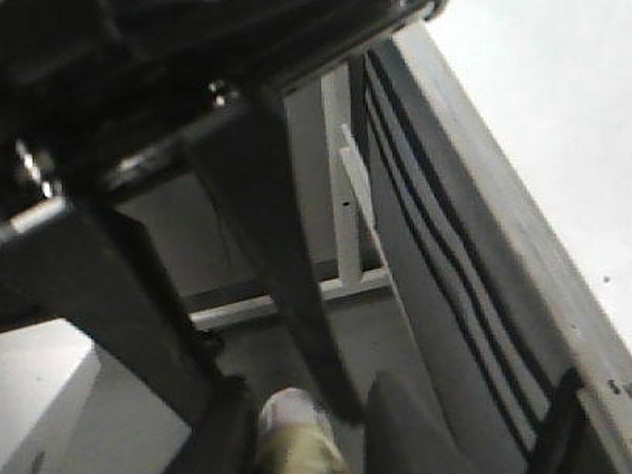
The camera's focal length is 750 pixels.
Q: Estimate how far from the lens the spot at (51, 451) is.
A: ~443 mm.
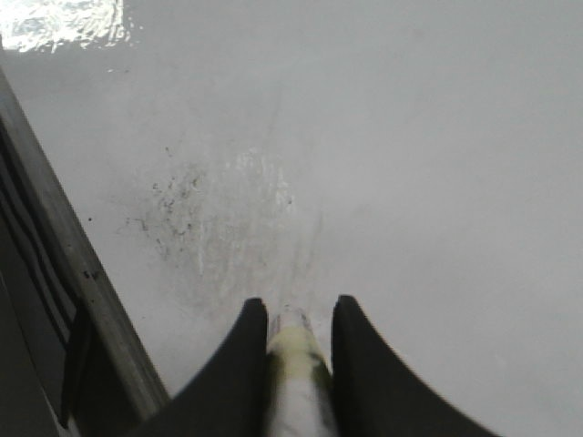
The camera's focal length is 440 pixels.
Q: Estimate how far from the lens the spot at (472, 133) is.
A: ~240 mm.
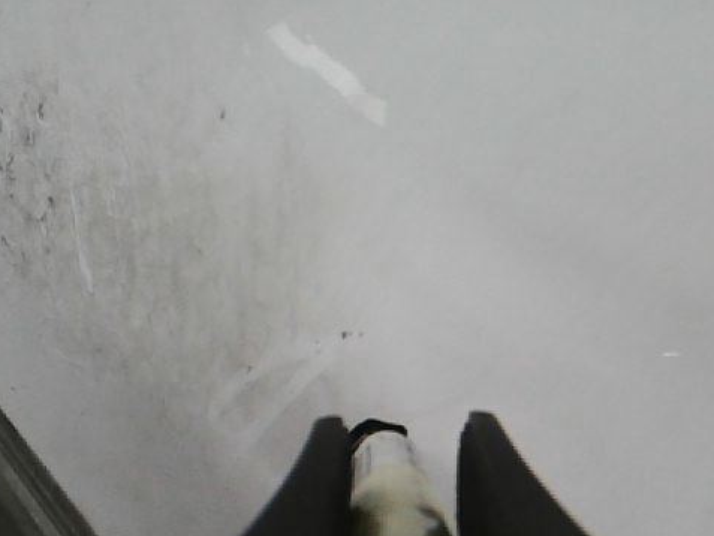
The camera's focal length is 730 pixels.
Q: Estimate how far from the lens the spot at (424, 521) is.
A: ~103 mm.
